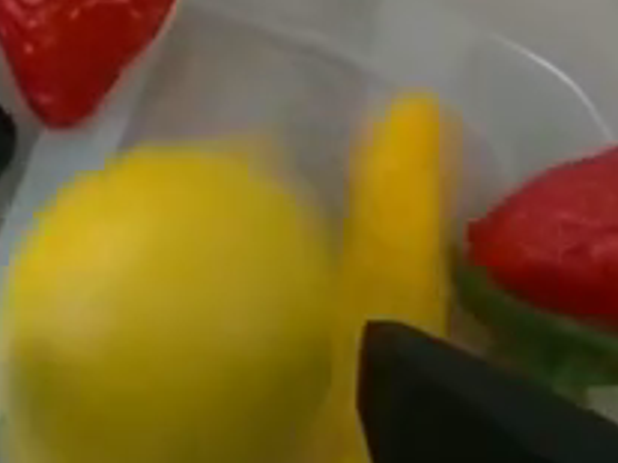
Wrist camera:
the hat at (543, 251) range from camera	not in frame
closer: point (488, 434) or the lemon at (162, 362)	point (488, 434)
